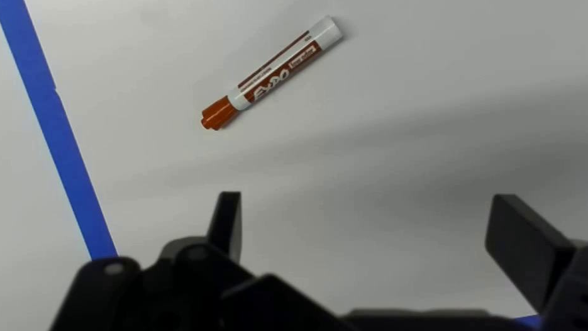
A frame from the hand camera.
Distance of the brown-red Expo marker @ [271, 72] from the lens? Answer in a sentence.
Along the camera's viewing axis, the brown-red Expo marker @ [271, 72] is 32.4 centimeters out.
What distance separates the surface at [332, 102] from the camera? Answer in a sentence.
The depth of the surface at [332, 102] is 34.8 centimeters.
Range to the surface at [111, 33]? Answer in a sentence.
The distance between the lens and the surface at [111, 33] is 33.2 centimeters.
Estimate how far from the lens the surface at [509, 148] is. Answer in a sentence.
The camera sees the surface at [509, 148] at a depth of 36.0 centimeters.
Work out how far the surface at [485, 19] is from the camera's viewpoint. Answer in a sentence.
Seen from the camera, the surface at [485, 19] lies at a depth of 33.0 centimeters.
From where this photo was taken, how far away is the surface at [42, 67]? Answer in a sentence.
From where the picture was taken, the surface at [42, 67] is about 33.9 centimeters away.
What is the true 3D distance from the surface at [509, 148] to the brown-red Expo marker @ [271, 72]? Answer in a sentence.
The vector from the surface at [509, 148] to the brown-red Expo marker @ [271, 72] has a length of 19.1 centimeters.
